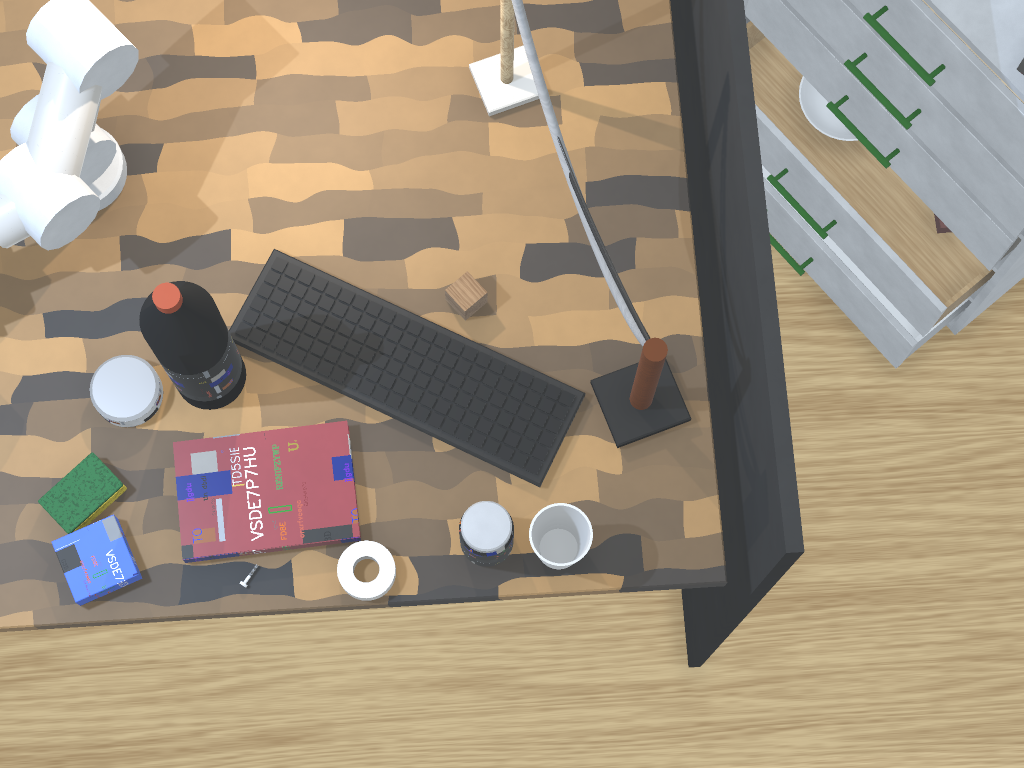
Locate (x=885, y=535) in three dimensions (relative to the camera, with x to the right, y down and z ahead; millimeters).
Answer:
(622, 252, 2987)

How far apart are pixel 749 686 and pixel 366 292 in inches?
42.12

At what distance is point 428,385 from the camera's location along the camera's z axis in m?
2.21

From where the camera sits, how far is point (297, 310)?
7.339ft

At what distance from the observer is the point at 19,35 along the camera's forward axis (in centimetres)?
235.2

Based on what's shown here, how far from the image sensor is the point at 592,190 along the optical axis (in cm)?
229.8

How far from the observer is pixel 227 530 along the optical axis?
2153 mm

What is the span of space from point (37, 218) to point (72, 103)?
137mm

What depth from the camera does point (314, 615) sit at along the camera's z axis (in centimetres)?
294.4

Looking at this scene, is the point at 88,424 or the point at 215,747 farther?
the point at 215,747

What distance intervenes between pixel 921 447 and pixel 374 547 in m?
1.23

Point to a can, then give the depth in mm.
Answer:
[126, 391], 2185 mm

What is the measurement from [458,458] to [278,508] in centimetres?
22.7

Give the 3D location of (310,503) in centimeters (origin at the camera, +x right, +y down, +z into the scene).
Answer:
(-24.3, 14.4, 216.3)

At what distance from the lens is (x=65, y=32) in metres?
2.02

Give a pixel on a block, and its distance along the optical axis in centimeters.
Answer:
(466,295), 221.9 centimeters

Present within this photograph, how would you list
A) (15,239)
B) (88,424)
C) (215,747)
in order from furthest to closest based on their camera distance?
1. (215,747)
2. (88,424)
3. (15,239)

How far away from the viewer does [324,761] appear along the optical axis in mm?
2881

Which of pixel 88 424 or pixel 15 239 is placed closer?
pixel 15 239
